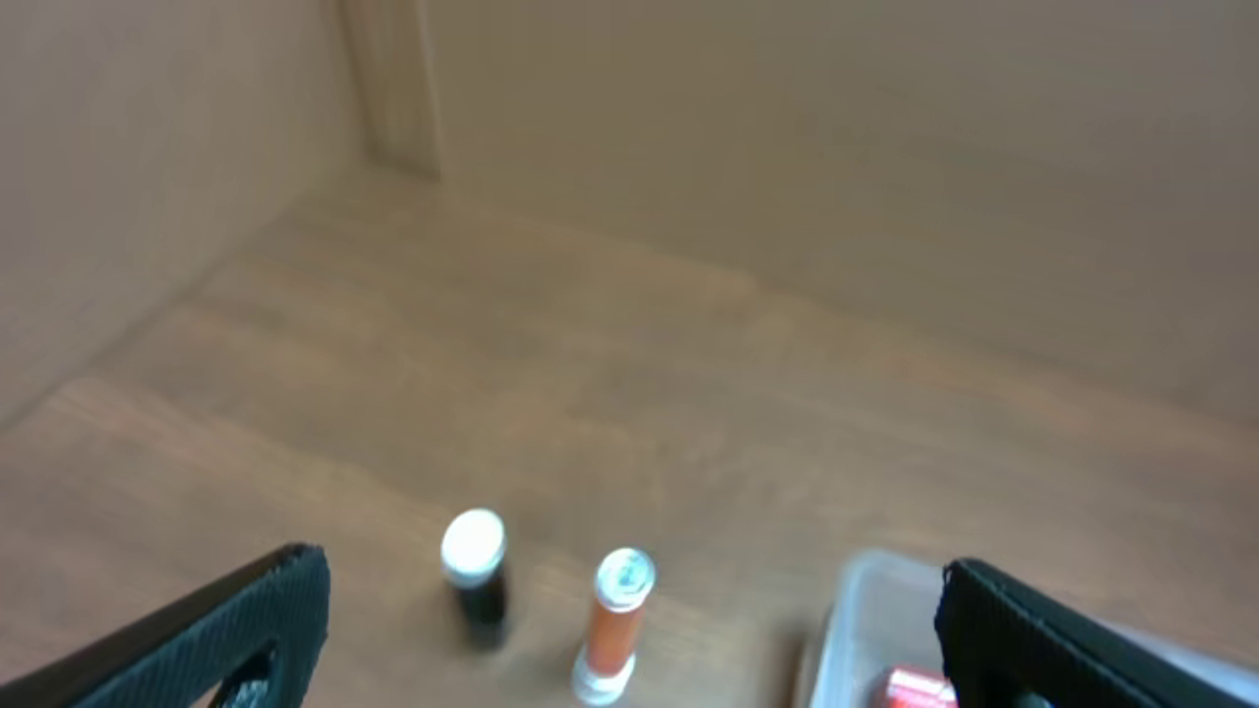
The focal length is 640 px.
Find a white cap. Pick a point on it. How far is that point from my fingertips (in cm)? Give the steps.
Where the fingertips would meet: at (626, 582), depth ~ 9.5 cm
White cap: at (475, 541), depth ~ 33.3 cm
Forward = object depth - fingertip depth = 33.3 - 9.5 = 23.8 cm
Right of the fingertips ~ -8.1 cm
Down from the fingertips ~ 6.3 cm
Total distance = sqrt(forward**2 + right**2 + down**2) = sqrt(23.8**2 + (-8.1)**2 + 6.3**2) = 25.9 cm
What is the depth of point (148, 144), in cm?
54.0
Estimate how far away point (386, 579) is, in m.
0.432
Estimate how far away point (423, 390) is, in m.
0.554
